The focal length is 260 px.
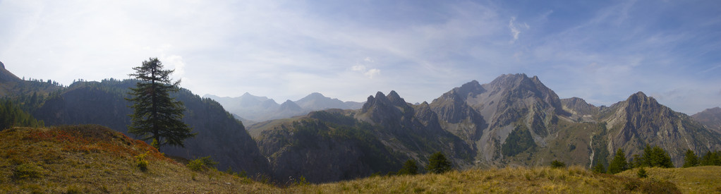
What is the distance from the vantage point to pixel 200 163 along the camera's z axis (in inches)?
790

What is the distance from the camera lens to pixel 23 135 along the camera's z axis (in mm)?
16203

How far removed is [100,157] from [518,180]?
2479cm

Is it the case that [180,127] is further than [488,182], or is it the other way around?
[180,127]

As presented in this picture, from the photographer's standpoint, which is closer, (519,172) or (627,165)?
(519,172)

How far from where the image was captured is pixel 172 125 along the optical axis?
93.2 ft

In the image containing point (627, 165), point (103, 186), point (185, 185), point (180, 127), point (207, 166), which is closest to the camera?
point (103, 186)

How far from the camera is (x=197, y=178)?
17000mm

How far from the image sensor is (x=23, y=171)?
1123 centimetres

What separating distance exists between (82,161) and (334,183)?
14.5m

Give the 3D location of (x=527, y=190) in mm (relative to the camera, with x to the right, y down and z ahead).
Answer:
(8030, 4516, 12336)

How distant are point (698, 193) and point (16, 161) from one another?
35.0 m

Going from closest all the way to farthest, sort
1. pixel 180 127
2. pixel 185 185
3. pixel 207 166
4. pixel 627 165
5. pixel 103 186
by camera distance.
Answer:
1. pixel 103 186
2. pixel 185 185
3. pixel 207 166
4. pixel 180 127
5. pixel 627 165

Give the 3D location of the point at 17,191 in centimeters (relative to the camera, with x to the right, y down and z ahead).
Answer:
(-1315, 362, 982)

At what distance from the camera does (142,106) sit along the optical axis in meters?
27.4

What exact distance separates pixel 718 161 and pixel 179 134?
10235cm

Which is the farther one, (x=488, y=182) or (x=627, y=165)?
(x=627, y=165)

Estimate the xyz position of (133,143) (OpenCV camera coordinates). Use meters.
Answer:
(-19.40, 3.98, 21.92)

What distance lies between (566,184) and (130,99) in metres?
38.2

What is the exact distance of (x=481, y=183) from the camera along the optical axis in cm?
1416

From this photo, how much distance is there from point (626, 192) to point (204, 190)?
2077 cm

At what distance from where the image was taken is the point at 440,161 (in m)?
60.0

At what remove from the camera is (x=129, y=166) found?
613 inches
